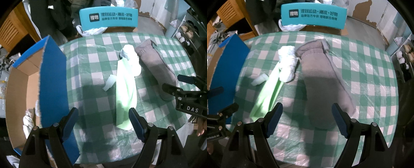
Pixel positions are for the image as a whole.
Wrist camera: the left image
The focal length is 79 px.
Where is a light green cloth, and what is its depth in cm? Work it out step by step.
Pixel: (126, 90)
Endpoints: (115, 93), (136, 93)
Apparent span = 136 − 115 = 21 px
True span ≈ 5.2 cm
Distance from the camera = focal length × true span ÷ apparent span = 79 × 5.2 ÷ 21 = 19.6 cm
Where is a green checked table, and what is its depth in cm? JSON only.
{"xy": [96, 61], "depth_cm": 22.5}
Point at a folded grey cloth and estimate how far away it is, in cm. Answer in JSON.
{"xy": [156, 67], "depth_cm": 18.7}
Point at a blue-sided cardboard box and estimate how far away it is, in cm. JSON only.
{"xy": [51, 82], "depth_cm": 13.2}
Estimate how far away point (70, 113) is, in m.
0.09
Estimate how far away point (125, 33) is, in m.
0.25
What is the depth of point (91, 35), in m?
0.25
